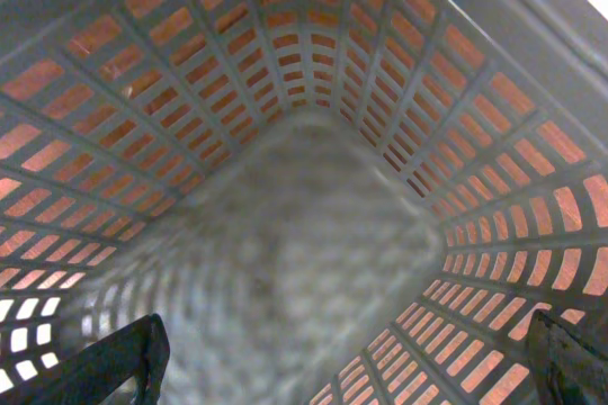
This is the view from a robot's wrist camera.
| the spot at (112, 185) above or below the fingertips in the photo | above |
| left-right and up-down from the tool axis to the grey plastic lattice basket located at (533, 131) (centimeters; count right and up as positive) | (+9.6, +2.3) |
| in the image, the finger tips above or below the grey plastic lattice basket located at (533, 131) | below |
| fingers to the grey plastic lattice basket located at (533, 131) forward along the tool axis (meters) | 0.117 |
